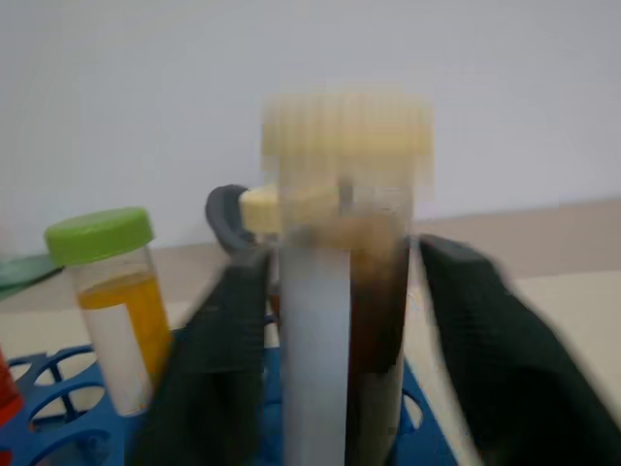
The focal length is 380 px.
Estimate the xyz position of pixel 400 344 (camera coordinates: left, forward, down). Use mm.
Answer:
(-24, 96, 28)

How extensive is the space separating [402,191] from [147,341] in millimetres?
126

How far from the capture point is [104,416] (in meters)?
0.16

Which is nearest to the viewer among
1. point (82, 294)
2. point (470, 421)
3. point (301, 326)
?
point (470, 421)

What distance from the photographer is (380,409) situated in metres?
0.10

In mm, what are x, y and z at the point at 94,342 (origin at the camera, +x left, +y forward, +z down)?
(84, 152, 45)

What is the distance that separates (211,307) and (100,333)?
0.326 feet

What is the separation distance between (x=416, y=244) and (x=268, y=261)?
3.7cm

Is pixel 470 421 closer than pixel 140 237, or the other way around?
pixel 470 421

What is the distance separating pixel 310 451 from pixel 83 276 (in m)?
0.10

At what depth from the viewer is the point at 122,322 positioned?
0.15 metres

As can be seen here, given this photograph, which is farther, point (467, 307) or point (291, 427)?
point (291, 427)

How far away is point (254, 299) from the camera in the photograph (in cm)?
7.9

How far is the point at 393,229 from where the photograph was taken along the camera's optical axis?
0.266 ft

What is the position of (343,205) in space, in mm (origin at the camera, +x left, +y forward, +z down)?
(-8, 79, -5)

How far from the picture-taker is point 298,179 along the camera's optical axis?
8.2 cm

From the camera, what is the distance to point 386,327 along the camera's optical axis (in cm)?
8.9

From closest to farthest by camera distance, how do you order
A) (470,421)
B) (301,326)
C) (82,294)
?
(470,421) < (301,326) < (82,294)

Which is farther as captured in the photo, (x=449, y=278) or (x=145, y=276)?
(x=145, y=276)

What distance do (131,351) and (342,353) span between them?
4.09 inches

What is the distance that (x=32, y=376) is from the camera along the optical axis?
0.634 feet

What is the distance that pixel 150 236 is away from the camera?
0.15 meters
